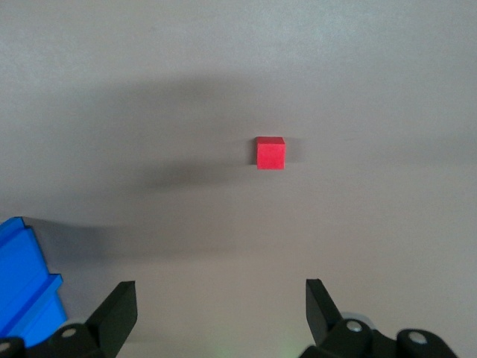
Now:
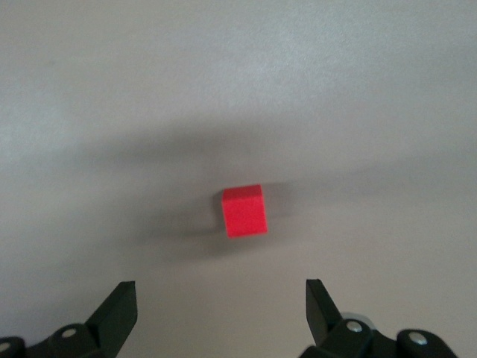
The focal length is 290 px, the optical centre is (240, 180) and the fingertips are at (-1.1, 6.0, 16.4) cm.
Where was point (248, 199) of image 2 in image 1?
[274, 146]
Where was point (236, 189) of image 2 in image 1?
[265, 138]
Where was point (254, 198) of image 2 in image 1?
[278, 146]
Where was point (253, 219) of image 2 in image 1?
[276, 159]
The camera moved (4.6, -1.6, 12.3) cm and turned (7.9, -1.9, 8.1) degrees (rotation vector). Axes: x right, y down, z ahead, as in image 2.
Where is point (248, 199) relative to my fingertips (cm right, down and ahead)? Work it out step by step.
Match in image 1: (274, 146)
Lens distortion: small
Corrected for the turn = (274, 146) rotated by (-7.9, 1.9, -8.1) degrees = (281, 181)
Disparity in x = 281 − 248 = 33 px
Pixels from centre = 281 − 240 = 41 px
Depth = (focal length × move right − pixels from centre × move ahead) / disparity = (290 × 4.6 − 41 × 12.3) / 33 = (1334 − 504.3) / 33 = 829.7 / 33 = 25.1 cm
Right of the camera = (x − centre x) × depth / focal length = (248 − 240) × 25.1 / 290 = 0.7 cm
Down from the camera = (y − centre y) × depth / focal length = (199 − 180) × 25.1 / 290 = 1.6 cm
From the fingertips = (right, down, depth) − fingertips = (0.7, 1.6, 25.1) − (-1.1, 6.0, 16.4) = (1.8, -4.4, 8.7) cm
Between the fingers? no
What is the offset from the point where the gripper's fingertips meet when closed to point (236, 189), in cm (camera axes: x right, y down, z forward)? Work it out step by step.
Match in image 1: (265, 138)
Lens distortion: small
Corrected for the turn = (265, 138) rotated by (-7.9, 1.9, -8.1) degrees = (271, 174)
Disparity in x = 271 − 236 = 35 px
Pixels from centre = 271 − 240 = 31 px
Depth = (focal length × move right − pixels from centre × move ahead) / disparity = (290 × 4.6 − 31 × 12.3) / 35 = (1334 − 381.3) / 35 = 952.7 / 35 = 27.2 cm
Right of the camera = (x − centre x) × depth / focal length = (236 − 240) × 27.2 / 290 = -0.4 cm
Down from the camera = (y − centre y) × depth / focal length = (189 − 180) × 27.2 / 290 = 0.8 cm
From the fingertips = (right, down, depth) − fingertips = (-0.4, 0.8, 27.2) − (-1.1, 6.0, 16.4) = (0.7, -5.2, 10.8) cm
Between the fingers? no
